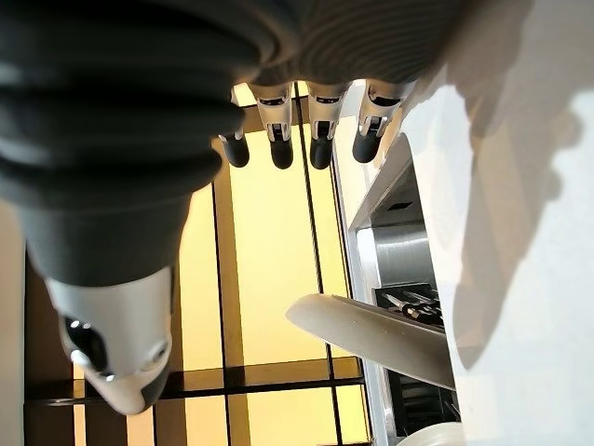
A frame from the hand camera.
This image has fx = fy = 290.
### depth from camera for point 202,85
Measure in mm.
56 millimeters

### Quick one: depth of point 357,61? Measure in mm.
89 millimeters

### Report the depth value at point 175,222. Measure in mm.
63 millimeters

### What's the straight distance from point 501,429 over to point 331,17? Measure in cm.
11.7 centimeters

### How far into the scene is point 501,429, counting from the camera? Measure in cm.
8.2 centimeters

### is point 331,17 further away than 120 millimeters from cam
no

